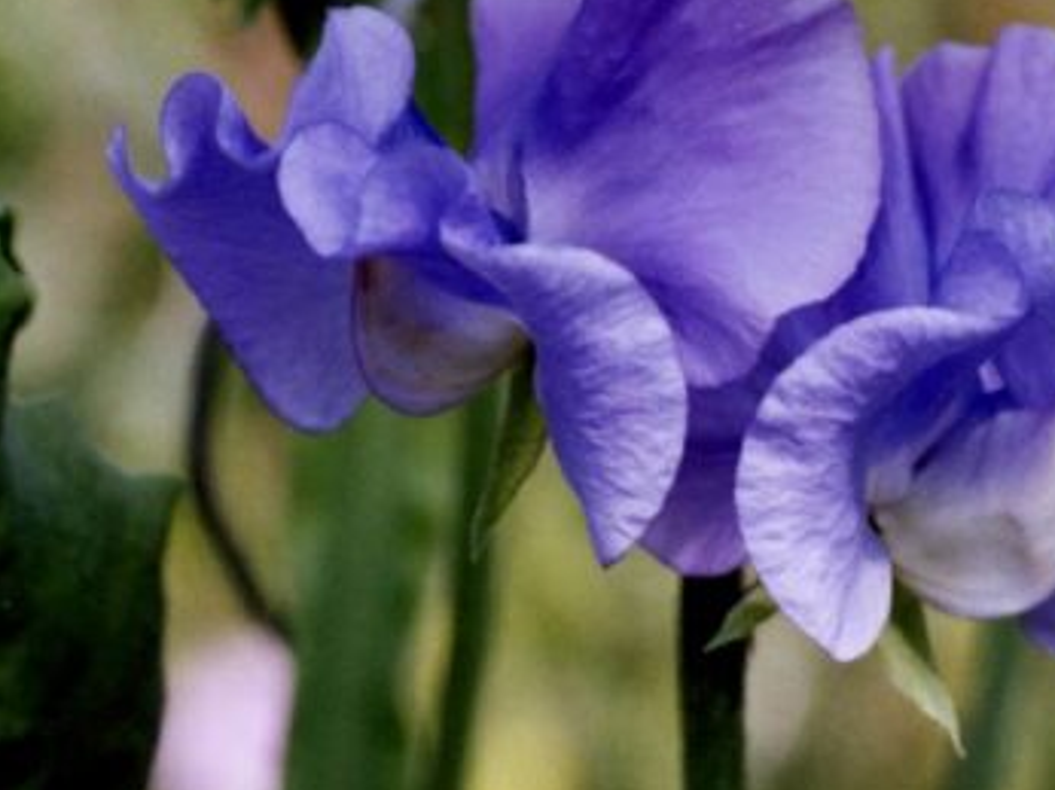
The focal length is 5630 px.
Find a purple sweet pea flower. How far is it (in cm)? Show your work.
Position in the image: (559, 187)
Endpoints: (224, 333), (858, 35)
Apparent size = sqrt((858 - 224)**2 + (333 - 35)**2) = 701 px
Actual size ~ 5.5 cm
Distance from the camera = focal length * actual size / apparent size = 5630 * 5.5 / 701 = 44.2 cm
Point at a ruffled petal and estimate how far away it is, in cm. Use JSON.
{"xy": [708, 102], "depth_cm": 44.1}
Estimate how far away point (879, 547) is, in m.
0.451
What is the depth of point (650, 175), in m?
0.444
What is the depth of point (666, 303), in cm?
44.2
